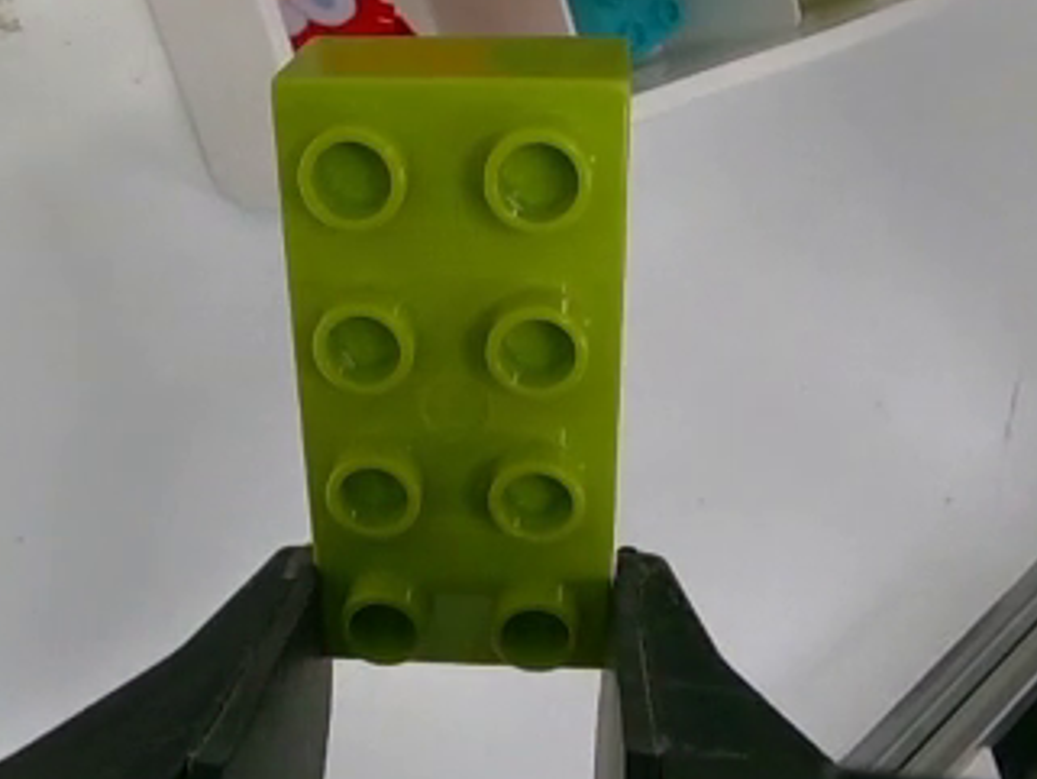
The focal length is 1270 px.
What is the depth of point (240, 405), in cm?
36.7
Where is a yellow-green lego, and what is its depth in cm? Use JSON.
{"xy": [453, 172], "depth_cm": 11.4}
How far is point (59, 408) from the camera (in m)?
0.339
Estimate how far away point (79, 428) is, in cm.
34.3
